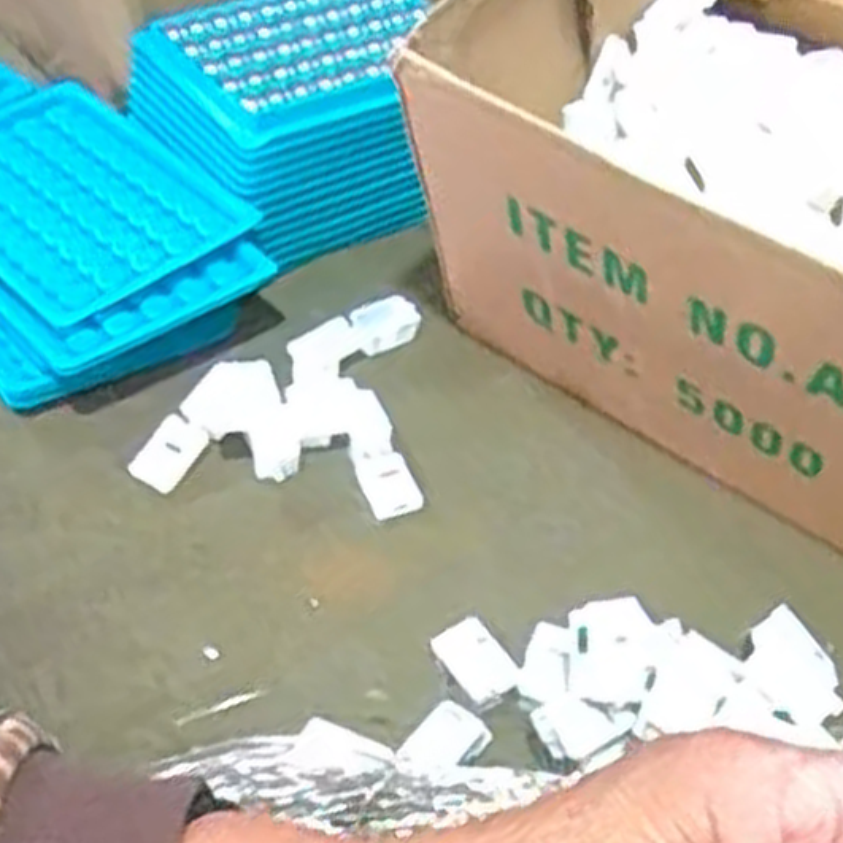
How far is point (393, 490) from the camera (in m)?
0.452
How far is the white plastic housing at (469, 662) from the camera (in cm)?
39.4
